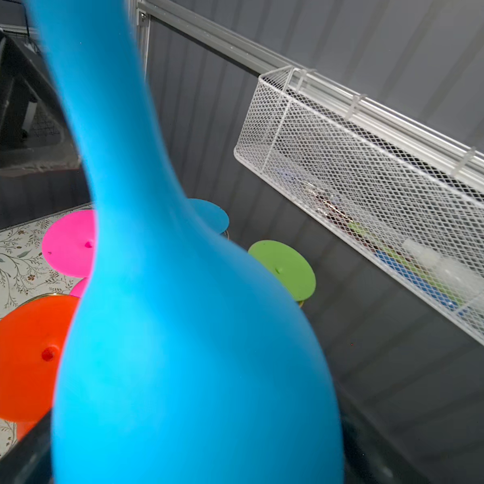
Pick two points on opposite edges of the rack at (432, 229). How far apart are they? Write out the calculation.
Real span: about 15.9 cm
Opposite edges: (380, 267), (467, 150)
Apparent span = sqrt((467 - 380)^2 + (267 - 150)^2) = 146 px
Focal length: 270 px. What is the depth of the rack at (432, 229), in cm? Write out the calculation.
Depth = focal length * real span / apparent span = 270 * 15.9 / 146 = 29.4 cm
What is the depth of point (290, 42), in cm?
42.9
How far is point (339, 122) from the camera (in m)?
0.385
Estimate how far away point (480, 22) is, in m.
0.287
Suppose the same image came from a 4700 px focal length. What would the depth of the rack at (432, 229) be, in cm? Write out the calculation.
Depth = focal length * real span / apparent span = 4700 * 15.9 / 146 = 511.8 cm
